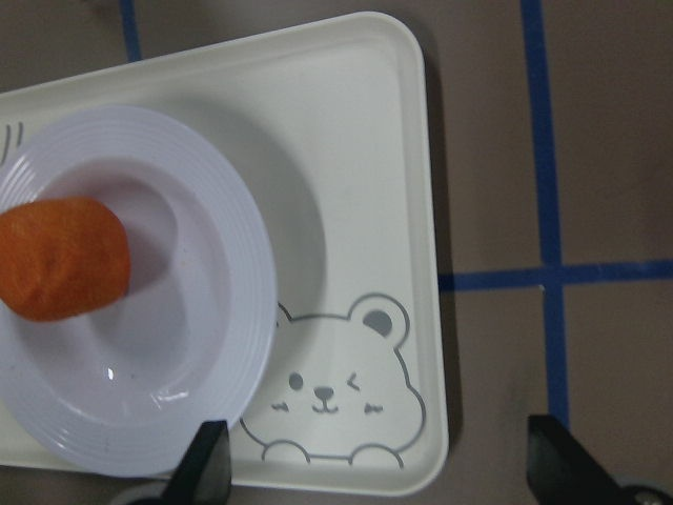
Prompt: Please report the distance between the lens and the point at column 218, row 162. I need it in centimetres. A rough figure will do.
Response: Roughly 27 centimetres

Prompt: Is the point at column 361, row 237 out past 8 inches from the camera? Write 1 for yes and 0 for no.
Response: 1

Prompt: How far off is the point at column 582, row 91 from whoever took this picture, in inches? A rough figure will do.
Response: Roughly 9 inches

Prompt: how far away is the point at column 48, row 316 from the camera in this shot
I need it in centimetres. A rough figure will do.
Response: Roughly 26 centimetres

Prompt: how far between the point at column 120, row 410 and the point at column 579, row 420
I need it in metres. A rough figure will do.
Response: Roughly 0.27 metres

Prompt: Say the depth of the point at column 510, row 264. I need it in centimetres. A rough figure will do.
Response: Roughly 25 centimetres

